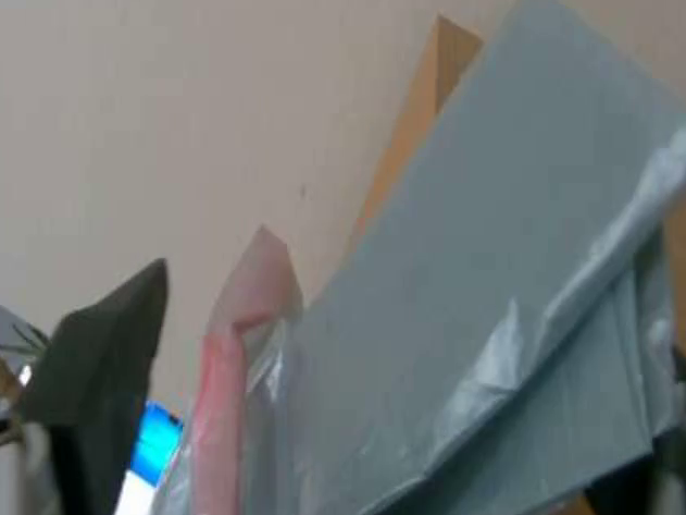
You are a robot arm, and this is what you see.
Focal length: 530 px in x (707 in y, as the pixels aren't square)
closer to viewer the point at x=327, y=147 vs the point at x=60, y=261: The point at x=327, y=147
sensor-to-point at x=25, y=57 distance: 17.9 in
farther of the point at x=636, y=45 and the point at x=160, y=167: The point at x=160, y=167
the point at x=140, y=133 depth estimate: 18.4 in
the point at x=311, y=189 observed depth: 18.4 in
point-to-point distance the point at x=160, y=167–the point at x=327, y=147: 6.3 in
